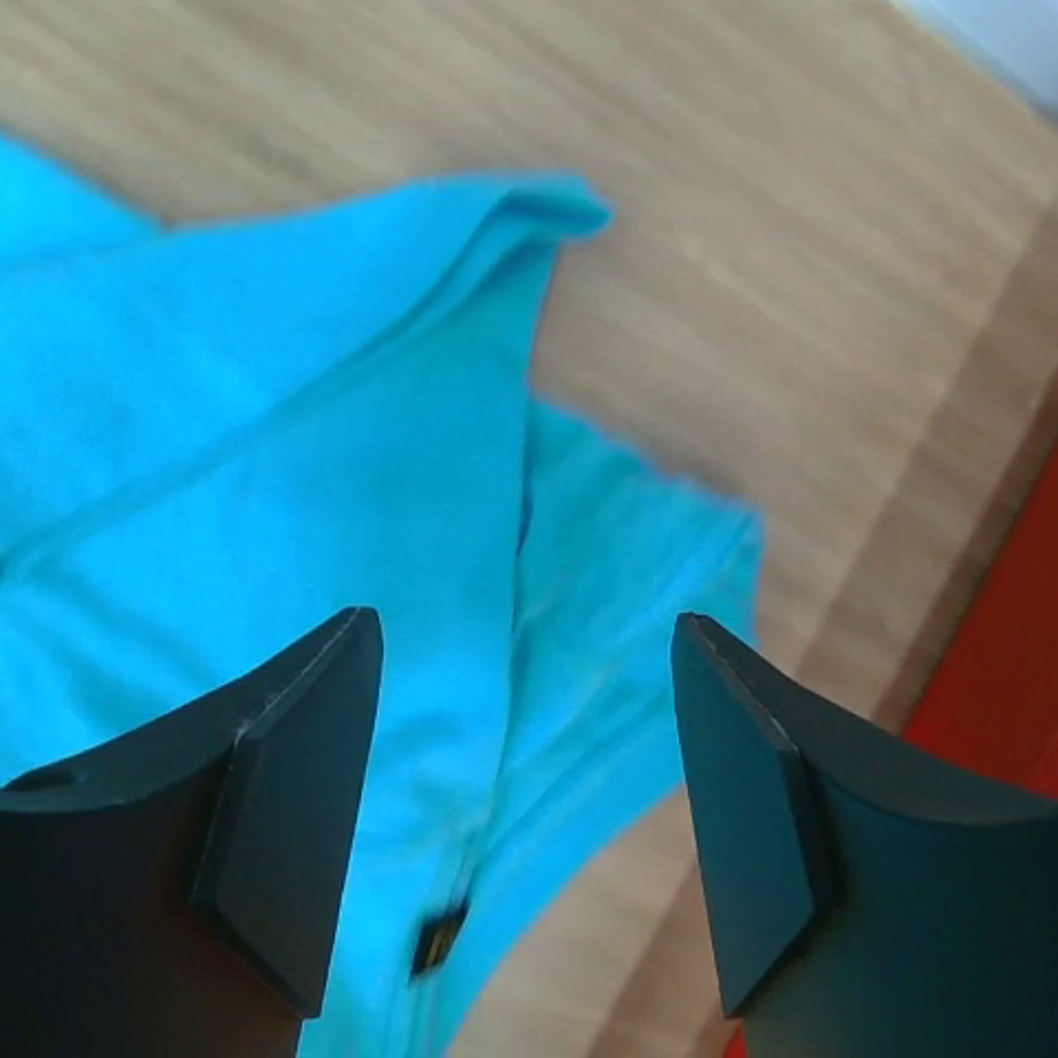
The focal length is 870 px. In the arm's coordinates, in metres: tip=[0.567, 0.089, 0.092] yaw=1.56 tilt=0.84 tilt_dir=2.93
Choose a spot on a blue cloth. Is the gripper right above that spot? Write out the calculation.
Blue cloth: at (128, 446)
Spot straight below the gripper: (473, 591)
Gap right in the image ≈ -0.077 m
Gap up in the image ≈ 0.033 m
Image right, in the arm's axes = (cos(yaw), sin(yaw)) = (cos(1.56), sin(1.56)) = (0.011, 1.000)
Image up, in the arm's axes = (-sin(yaw), cos(yaw)) = (-1.000, 0.011)
Move = gap right · image right + gap up · image up = -0.077 · (0.011, 1.000) + 0.033 · (-1.000, 0.011) = (-0.034, -0.077) m
Goal = tip + move = (0.567, 0.089) + (-0.034, -0.077) = (0.533, 0.012) m
Length of the move = √((-0.034)² + (-0.077)²) = 0.084 m
Lined up (within 0.02 m)? 0.084 ≥ 0.02, so no
